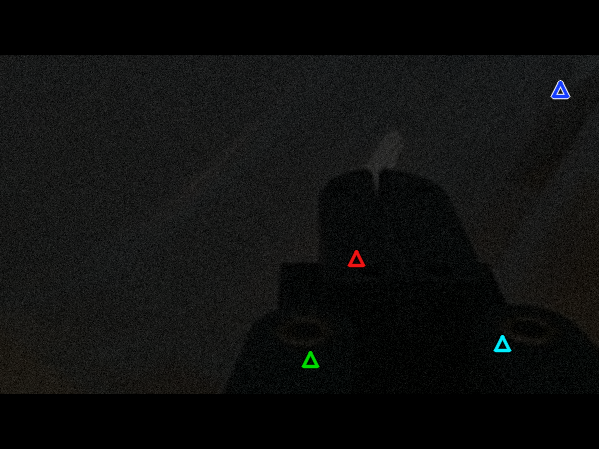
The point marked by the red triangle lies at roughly 91 millimeters from the camera.
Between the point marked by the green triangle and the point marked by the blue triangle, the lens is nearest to the point marked by the green triangle.
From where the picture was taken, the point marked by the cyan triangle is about 73 millimeters away.
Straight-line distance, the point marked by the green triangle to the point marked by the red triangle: 22 millimeters.
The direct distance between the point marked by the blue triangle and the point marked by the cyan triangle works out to 234 millimeters.
